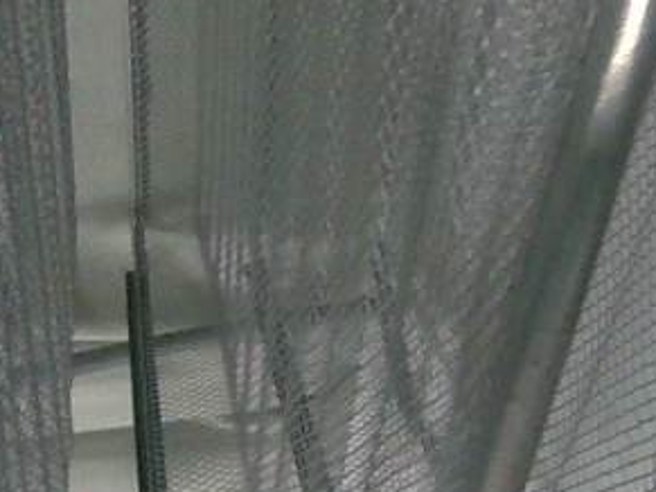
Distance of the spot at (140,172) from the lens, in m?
0.428 m
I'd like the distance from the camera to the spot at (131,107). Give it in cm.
41.1 cm
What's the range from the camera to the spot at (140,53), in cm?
39.6 cm
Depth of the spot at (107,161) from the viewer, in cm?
42.4 cm
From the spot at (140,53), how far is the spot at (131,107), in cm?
2.7 cm
